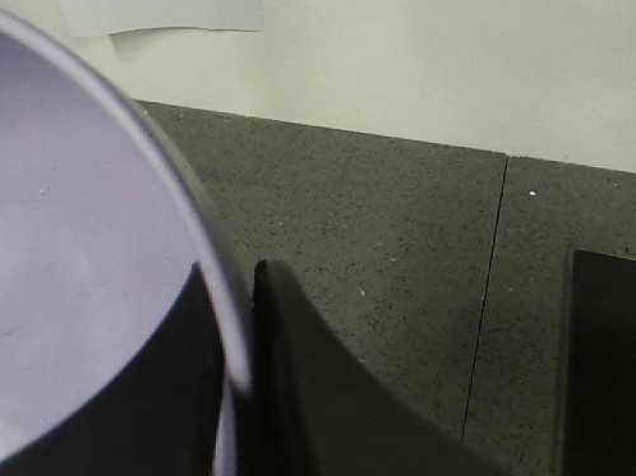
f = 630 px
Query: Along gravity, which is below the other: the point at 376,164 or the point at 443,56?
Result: The point at 376,164.
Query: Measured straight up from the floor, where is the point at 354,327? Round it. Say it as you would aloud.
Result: Zero centimetres.
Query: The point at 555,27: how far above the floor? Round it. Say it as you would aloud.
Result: Fifteen centimetres.
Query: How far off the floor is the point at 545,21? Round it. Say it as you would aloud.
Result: Fifteen centimetres.
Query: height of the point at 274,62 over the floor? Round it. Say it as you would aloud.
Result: Eight centimetres.
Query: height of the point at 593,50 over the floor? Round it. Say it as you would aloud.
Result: Thirteen centimetres.
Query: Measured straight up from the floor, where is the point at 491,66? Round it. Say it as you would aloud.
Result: Ten centimetres.
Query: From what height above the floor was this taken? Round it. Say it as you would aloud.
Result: Forty-six centimetres.
